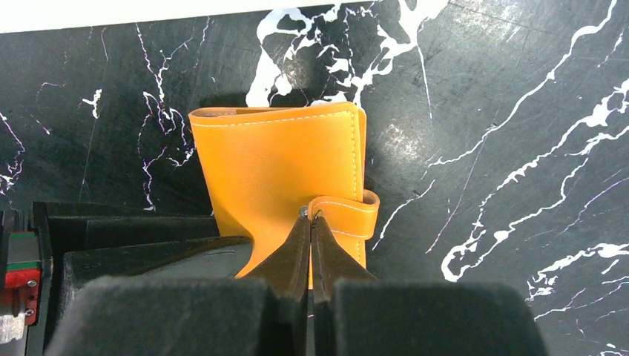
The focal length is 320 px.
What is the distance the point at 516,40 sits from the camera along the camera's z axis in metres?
0.121

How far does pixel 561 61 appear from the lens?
123 mm

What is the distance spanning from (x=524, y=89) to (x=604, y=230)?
9.2 cm

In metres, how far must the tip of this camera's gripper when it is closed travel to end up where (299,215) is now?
0.007

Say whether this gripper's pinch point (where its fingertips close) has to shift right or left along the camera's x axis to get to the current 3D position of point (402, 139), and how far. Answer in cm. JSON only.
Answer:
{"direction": "right", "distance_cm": 4.2}

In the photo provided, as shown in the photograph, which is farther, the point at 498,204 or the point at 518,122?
the point at 498,204

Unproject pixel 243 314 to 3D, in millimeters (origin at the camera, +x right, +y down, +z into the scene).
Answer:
(-7, 13, 31)

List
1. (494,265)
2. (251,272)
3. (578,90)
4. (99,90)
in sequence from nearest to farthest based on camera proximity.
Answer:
(251,272) < (578,90) < (99,90) < (494,265)

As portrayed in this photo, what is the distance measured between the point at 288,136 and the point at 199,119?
0.038m

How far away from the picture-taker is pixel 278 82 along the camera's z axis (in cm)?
13.9

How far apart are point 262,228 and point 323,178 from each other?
41 mm

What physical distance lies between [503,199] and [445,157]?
39 millimetres

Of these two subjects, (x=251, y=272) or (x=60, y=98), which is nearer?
(x=251, y=272)

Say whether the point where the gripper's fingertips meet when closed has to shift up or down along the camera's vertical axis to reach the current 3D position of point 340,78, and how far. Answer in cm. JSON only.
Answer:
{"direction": "up", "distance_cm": 6.2}

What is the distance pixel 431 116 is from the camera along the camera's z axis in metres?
0.140

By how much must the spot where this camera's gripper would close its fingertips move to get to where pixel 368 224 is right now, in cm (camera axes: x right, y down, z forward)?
(2.7, 0.1, 0.5)

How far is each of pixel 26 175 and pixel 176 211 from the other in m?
0.087

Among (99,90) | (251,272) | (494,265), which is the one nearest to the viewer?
(251,272)

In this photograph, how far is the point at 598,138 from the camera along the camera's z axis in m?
0.137

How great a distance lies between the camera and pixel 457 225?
16.9 centimetres

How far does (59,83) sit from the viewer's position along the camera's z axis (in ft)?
0.488

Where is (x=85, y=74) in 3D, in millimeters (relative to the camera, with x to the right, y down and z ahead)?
(-105, -49, 145)

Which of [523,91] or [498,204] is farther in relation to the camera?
[498,204]

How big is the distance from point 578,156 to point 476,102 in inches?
2.17

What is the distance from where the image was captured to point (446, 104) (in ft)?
0.448

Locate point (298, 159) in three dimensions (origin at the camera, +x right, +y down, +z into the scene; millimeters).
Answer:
(-7, -9, 140)

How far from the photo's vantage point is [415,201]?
0.536 feet
